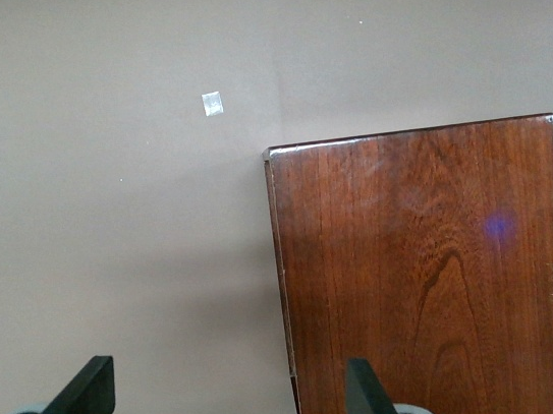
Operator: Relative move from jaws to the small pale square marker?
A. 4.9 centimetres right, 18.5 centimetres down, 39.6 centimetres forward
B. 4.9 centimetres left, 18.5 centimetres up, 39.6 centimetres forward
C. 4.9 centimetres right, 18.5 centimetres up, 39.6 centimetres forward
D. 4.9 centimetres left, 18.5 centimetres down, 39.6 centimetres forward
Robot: B
